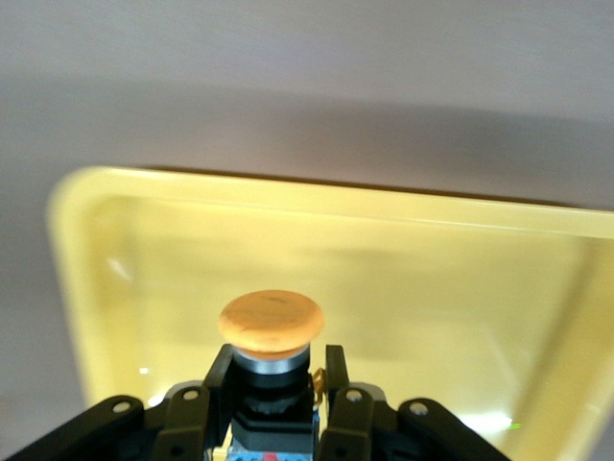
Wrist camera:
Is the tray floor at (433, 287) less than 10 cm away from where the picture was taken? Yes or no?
no
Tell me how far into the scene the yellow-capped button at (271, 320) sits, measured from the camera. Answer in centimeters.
12.8 cm
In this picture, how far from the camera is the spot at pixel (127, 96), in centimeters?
19.1 cm
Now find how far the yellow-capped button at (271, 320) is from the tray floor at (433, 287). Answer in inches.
5.3 in
